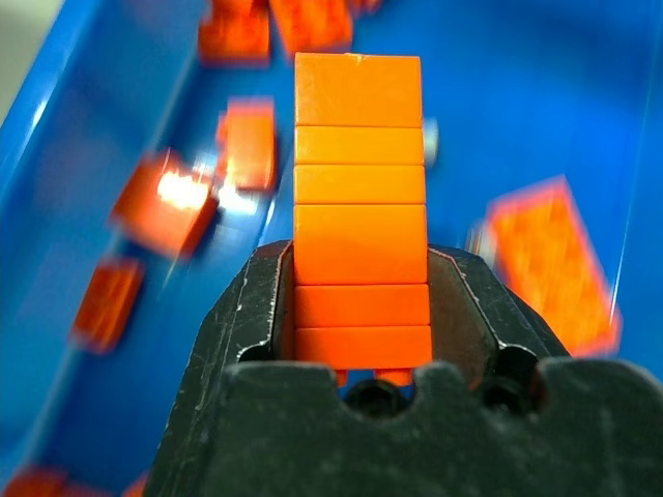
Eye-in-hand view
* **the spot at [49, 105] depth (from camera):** 4.2 in.
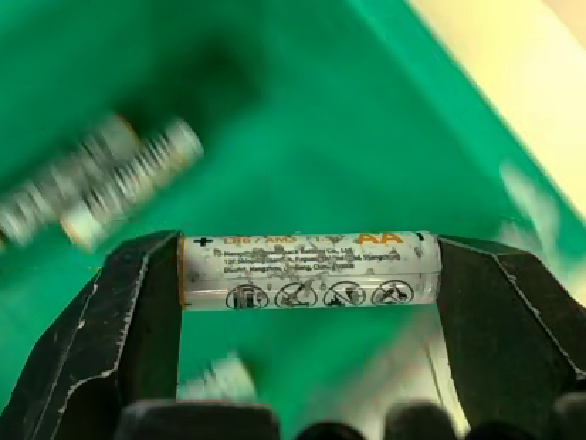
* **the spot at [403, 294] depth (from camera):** 4.2 in.
